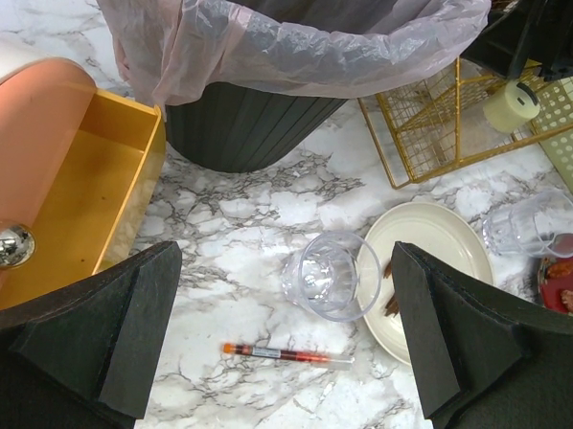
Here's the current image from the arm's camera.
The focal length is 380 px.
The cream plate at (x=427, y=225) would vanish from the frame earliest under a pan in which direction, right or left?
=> left
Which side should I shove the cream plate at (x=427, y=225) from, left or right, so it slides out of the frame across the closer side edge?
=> left
